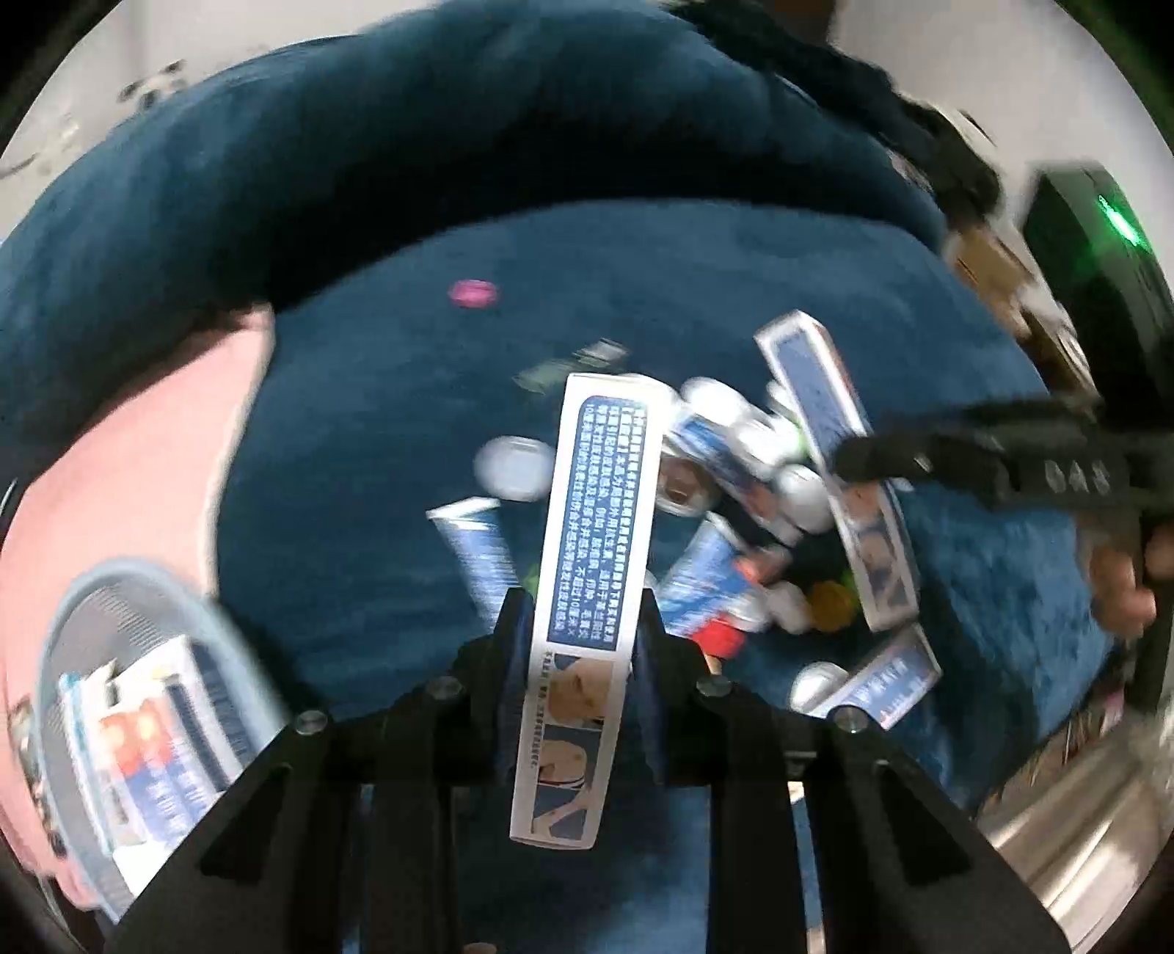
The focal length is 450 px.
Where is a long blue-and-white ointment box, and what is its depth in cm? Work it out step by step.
Position in the image: (588, 558)
Endpoints: (535, 601), (637, 619)
Size in pixels = √((637 - 535)² + (619 - 601)²) = 104 px
Physical size ≈ 2.7 cm
Distance = focal length × physical size / size in pixels = 450 × 2.7 / 104 = 11.7 cm
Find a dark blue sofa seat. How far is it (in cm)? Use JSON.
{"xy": [367, 412], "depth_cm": 31.0}
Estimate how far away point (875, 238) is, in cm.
52.1
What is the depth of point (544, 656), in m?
0.114
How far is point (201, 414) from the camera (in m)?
0.298
